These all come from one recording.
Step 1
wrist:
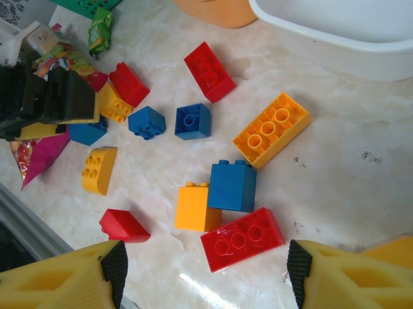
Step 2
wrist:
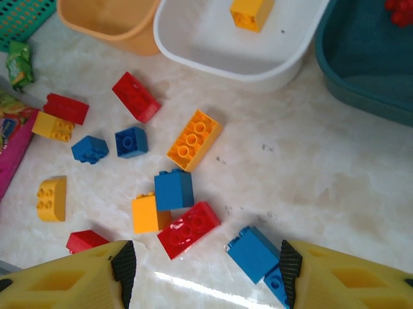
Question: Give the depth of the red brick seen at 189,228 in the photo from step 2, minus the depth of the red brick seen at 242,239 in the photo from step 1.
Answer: 6.1 centimeters

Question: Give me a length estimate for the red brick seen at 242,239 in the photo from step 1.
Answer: 6.5 centimeters

